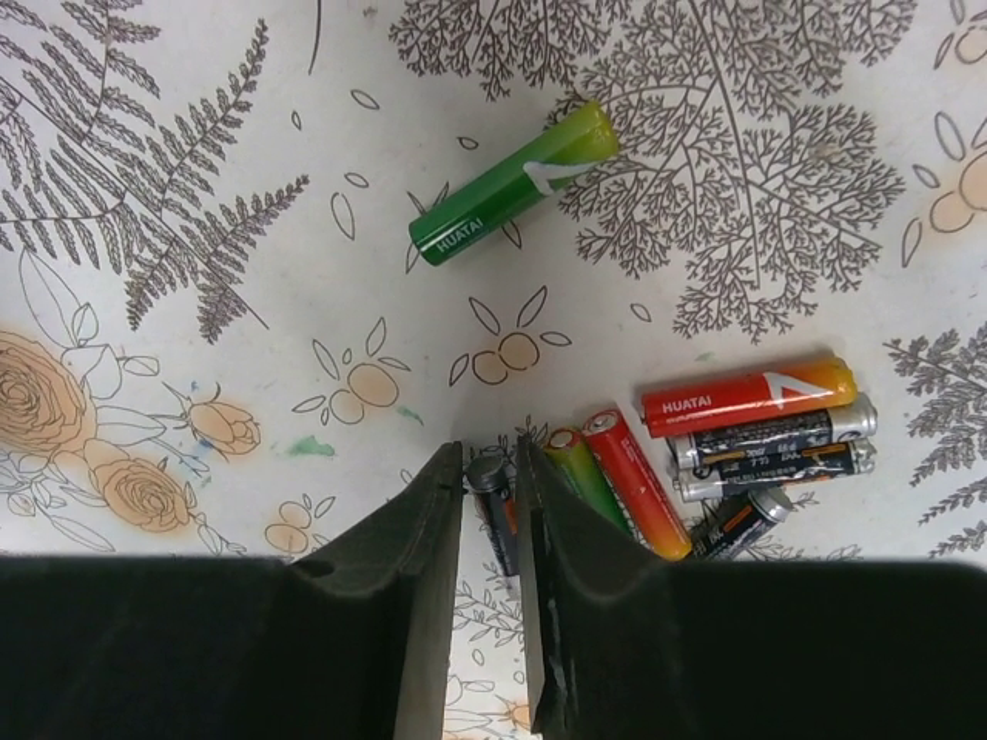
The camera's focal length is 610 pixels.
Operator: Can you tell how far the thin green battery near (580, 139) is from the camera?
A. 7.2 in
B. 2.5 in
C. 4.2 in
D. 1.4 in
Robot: C
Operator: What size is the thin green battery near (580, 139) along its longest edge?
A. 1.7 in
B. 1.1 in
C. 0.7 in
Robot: A
